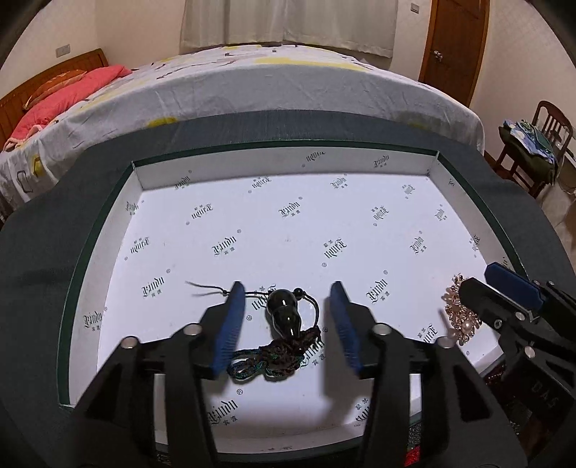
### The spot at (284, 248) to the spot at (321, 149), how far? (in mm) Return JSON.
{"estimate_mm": 101}

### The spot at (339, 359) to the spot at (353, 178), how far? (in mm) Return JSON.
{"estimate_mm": 163}

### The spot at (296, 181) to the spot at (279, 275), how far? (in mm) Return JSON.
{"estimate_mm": 95}

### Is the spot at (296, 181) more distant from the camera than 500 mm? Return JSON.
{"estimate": false}

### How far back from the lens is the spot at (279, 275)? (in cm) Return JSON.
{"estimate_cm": 13.9}

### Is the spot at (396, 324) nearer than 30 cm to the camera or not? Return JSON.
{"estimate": true}

